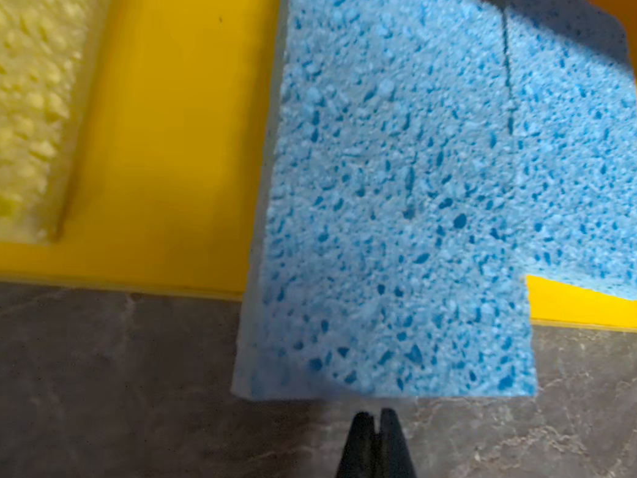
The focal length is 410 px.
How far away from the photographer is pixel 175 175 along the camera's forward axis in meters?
0.103

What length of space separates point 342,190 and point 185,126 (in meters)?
0.042

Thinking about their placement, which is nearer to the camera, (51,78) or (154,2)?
(51,78)

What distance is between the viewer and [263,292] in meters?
0.089

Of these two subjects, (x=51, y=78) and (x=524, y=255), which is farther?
(x=524, y=255)

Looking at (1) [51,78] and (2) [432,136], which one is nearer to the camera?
(1) [51,78]

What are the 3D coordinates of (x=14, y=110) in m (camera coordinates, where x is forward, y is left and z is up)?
(0.080, 0.054, 0.022)

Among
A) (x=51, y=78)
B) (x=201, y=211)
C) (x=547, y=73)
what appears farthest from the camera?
(x=547, y=73)

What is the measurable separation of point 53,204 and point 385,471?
0.253 feet

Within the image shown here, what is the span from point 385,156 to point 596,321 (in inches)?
3.98

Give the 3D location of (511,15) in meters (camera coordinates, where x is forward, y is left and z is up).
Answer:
(0.138, -0.072, 0.078)

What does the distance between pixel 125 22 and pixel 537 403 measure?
165mm

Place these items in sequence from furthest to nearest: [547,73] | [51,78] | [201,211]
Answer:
[547,73] → [201,211] → [51,78]

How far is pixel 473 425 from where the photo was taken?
13.0 cm

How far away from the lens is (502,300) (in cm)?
10.9

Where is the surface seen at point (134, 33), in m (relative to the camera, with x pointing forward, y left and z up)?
(0.105, 0.045, 0.048)

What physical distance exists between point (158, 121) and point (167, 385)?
0.192 ft

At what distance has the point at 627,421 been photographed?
0.153 meters

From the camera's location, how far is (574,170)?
0.437 ft

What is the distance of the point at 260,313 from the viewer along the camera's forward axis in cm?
8.8

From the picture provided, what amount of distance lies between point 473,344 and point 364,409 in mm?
36

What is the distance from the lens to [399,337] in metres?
0.097

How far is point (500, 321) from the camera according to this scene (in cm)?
10.8
